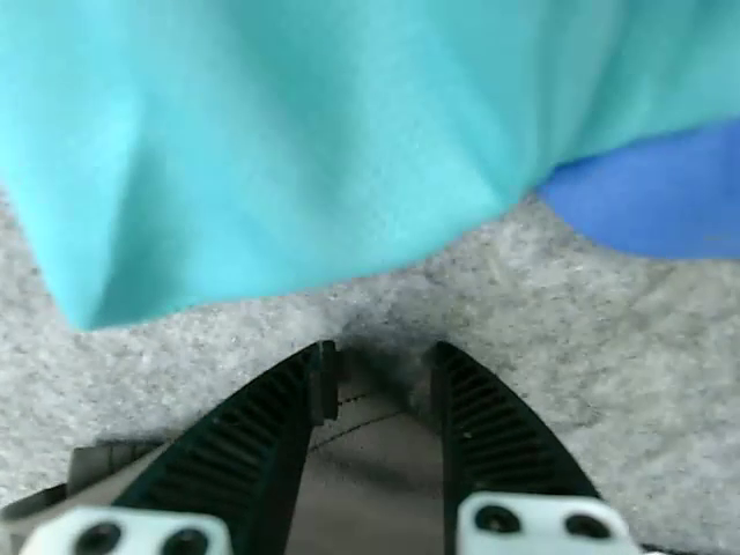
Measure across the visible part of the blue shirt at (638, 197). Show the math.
True size ≈ 2.2 cm
Endpoints: (638, 142), (638, 253)
Size in the image = 253 - 142 = 111 px
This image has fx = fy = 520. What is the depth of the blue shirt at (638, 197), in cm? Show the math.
Distance = focal length · true size / size in the image = 520 · 2.2 / 111 = 10.3 cm
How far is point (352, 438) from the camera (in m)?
0.140
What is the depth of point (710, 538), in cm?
16.9
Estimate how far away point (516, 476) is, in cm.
8.6
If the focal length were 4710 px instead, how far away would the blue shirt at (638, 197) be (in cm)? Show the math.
Distance = focal length · true size / size in the image = 4710 · 2.2 / 111 = 93.4 cm
